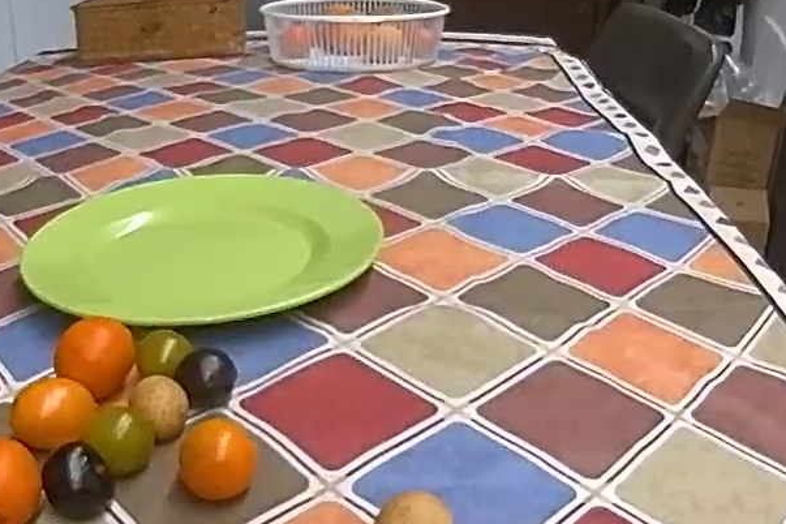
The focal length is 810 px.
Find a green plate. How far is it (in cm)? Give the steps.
Pixel: (222, 245)
Edge pixels: (21, 265), (381, 235)
Size in pixels = √((381 − 21)² + (265 − 235)²) = 361 px
True size ≈ 21.7 cm
Distance from the camera = focal length × true size / size in pixels = 810 × 21.7 / 361 = 48.7 cm
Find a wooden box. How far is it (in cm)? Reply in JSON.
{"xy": [157, 22], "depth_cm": 108.6}
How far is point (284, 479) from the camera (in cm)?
31.7
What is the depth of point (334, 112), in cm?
80.6
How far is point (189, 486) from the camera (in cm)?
30.0
